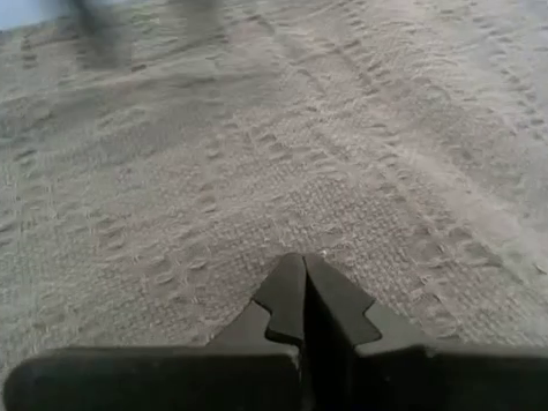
depth from camera for the point at (347,293)
A. 39 mm
B. 79 mm
=> B
Depth of the point at (179,296) from the viewer?
A. 119 mm
B. 242 mm
C. 59 mm
=> A
The point at (423,35) from the point at (493,181), distance?
A. 396 mm
B. 104 mm
C. 203 mm
D. 772 mm
=> B
Tell me how far into the scene the point at (423,35) sits, measured from the camera.
A. 210 mm
B. 329 mm
=> A
Tell me the distance from the viewpoint to the point at (217,132).
A. 106 mm
B. 164 mm
=> B
